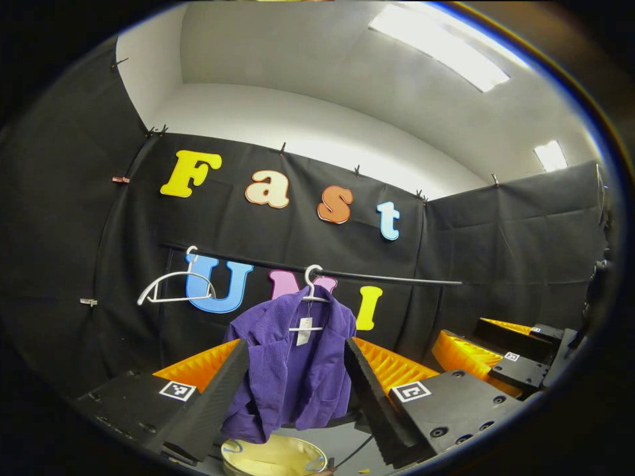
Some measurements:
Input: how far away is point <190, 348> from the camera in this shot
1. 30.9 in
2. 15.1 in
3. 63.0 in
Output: 1. 30.9 in
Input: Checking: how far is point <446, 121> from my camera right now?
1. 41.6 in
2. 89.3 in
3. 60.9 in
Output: 3. 60.9 in
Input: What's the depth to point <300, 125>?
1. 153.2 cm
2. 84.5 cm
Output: 1. 153.2 cm
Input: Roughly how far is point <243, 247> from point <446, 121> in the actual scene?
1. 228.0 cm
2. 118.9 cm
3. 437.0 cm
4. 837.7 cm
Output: 1. 228.0 cm
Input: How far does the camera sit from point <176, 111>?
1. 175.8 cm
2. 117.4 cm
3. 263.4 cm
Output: 2. 117.4 cm
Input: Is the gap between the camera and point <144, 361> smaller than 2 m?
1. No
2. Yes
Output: 2. Yes
